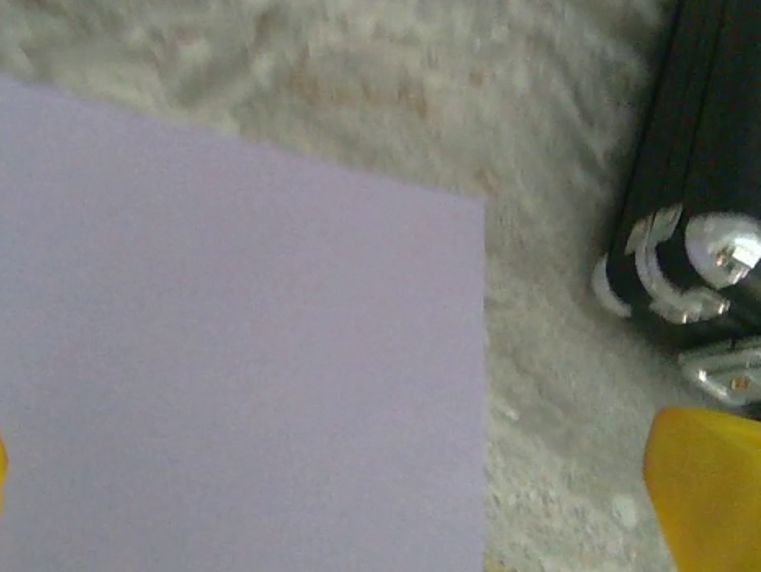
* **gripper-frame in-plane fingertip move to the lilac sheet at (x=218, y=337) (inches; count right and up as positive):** [-1.2, -2.0]
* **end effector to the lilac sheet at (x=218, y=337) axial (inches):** 3.7
